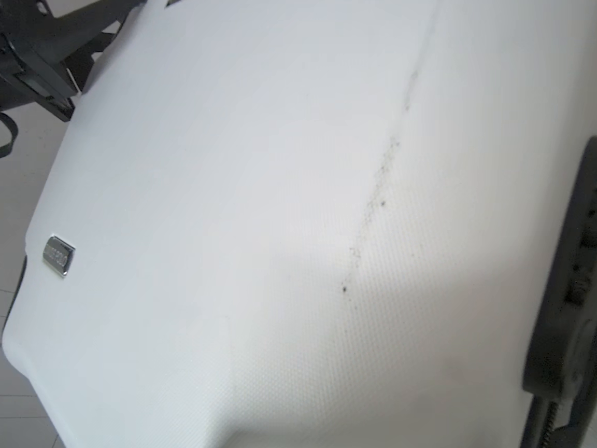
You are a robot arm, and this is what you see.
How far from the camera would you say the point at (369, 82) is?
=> Approximately 99 millimetres.
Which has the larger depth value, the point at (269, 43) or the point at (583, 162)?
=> the point at (269, 43)
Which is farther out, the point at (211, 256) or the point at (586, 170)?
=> The point at (211, 256), by depth.
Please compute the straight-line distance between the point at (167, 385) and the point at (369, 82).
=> My estimate is 107 millimetres.
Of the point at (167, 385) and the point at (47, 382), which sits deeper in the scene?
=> The point at (47, 382) is further away.
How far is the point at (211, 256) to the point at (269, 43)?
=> It comes to 80 millimetres.
